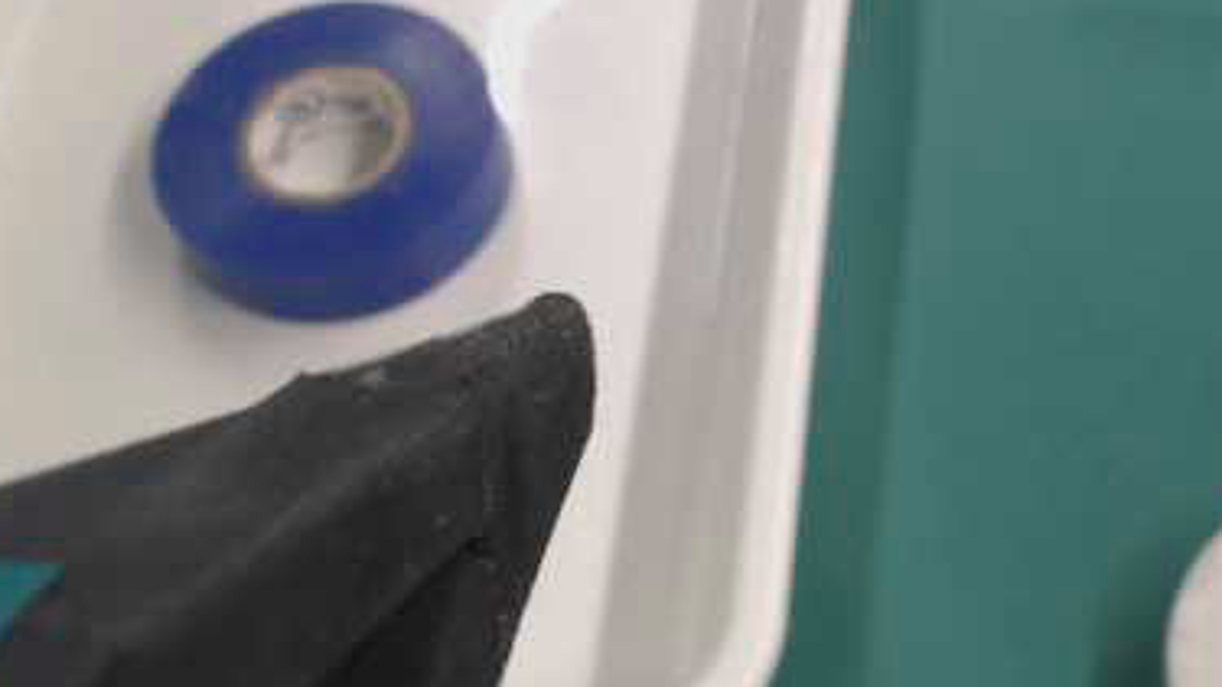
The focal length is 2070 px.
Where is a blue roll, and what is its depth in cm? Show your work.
Pixel: (334, 148)
Opposite edges: (183, 236), (486, 84)
Apparent span = √((486 - 183)² + (236 - 84)²) = 339 px
True span ≈ 7.3 cm
Depth = focal length · true span / apparent span = 2070 · 7.3 / 339 = 44.6 cm
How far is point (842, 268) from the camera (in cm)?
46.3
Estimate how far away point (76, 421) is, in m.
0.45
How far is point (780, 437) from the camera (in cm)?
39.6
